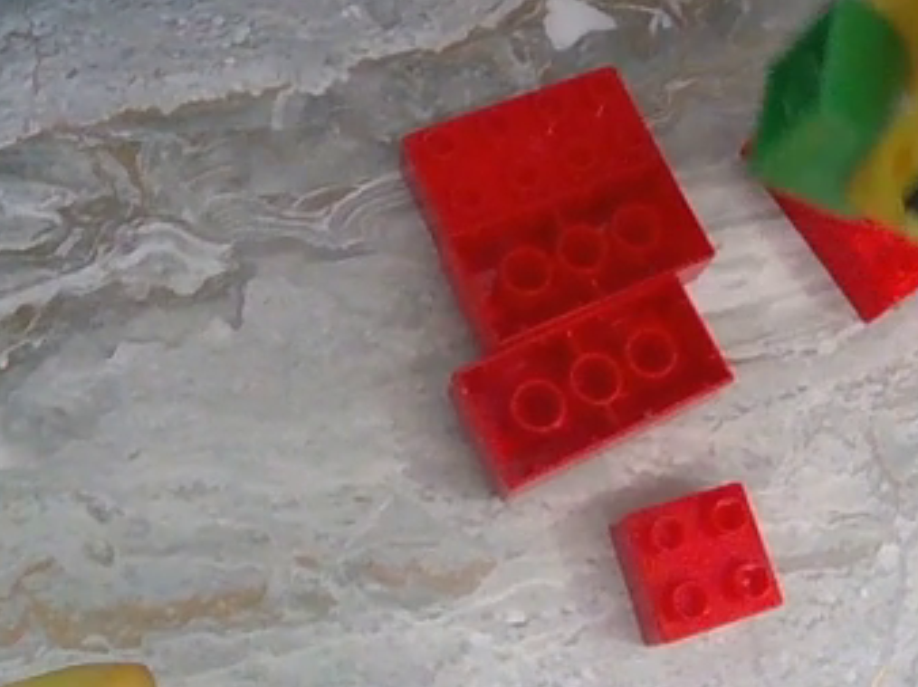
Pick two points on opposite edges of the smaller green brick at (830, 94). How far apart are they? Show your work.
True size ~ 4.2 cm
Endpoints: (790, 190), (868, 5)
Size in the image = sqrt((868 - 790)**2 + (190 - 5)**2) = 201 px
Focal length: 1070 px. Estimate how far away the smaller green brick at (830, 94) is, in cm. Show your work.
Depth = focal length * true size / size in the image = 1070 * 4.2 / 201 = 22.4 cm
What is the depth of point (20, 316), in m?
0.264
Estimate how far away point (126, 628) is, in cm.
24.5
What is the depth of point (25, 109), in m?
0.281
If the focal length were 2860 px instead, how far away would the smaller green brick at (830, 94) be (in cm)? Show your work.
Depth = focal length * true size / size in the image = 2860 * 4.2 / 201 = 59.8 cm
